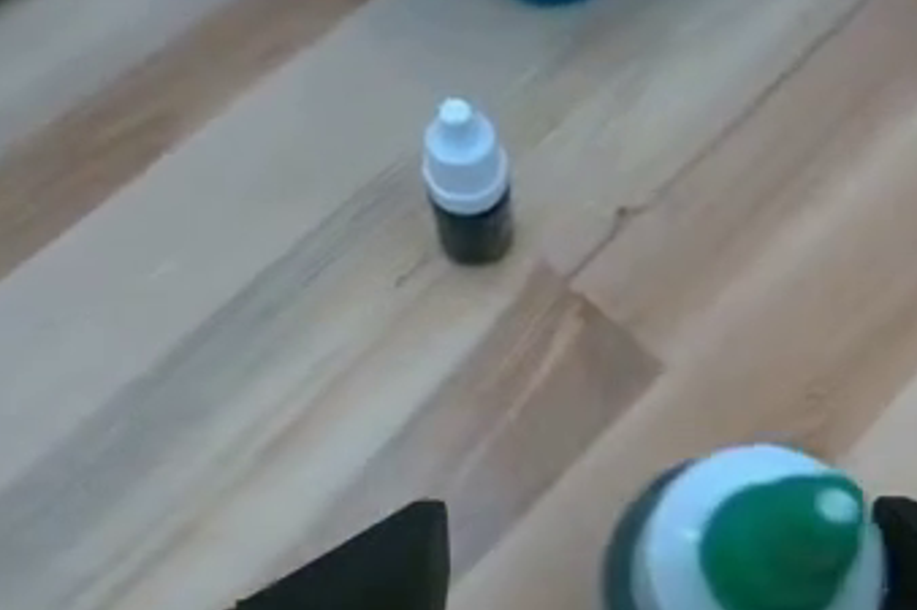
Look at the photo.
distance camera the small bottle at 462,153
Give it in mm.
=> 179 millimetres
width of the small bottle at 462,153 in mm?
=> 17 millimetres
